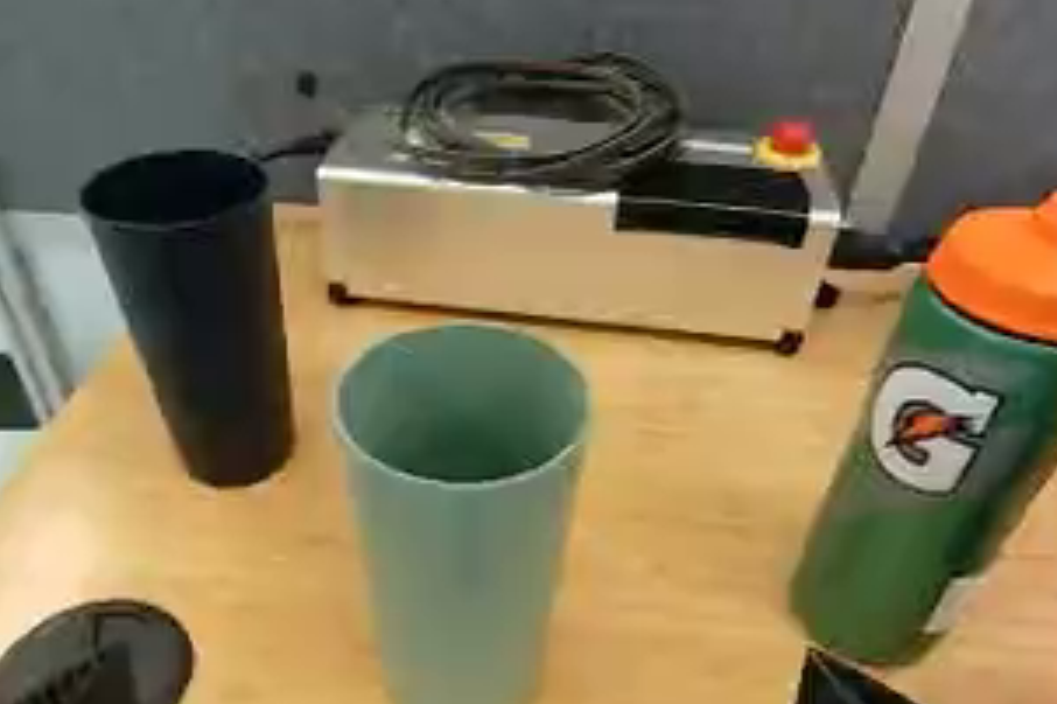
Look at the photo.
Question: Gust hitting the orange-capped green bottle at pixel (x=1023, y=306) on its centre-facing side: would it move left or right in the photo?
Answer: Right.

Question: In this photo, which edge of the green cup at pixel (x=456, y=418) faces toward the orange-capped green bottle at pixel (x=1023, y=306): left or right?
Answer: Right.

Question: Would tapping the black cup at pixel (x=169, y=285) from the left move it closer to the middle of the image?
Answer: Yes.

Question: Trading the positions of the black disc at pixel (x=162, y=653) and the green cup at pixel (x=456, y=418), which of them, the black disc at pixel (x=162, y=653) or the green cup at pixel (x=456, y=418), moves to the right?
Answer: The black disc.

Question: With image rows numbered from the top starting at zero, is the row number of the black disc at pixel (x=162, y=653) smaller than that of the green cup at pixel (x=456, y=418)?
Answer: No.

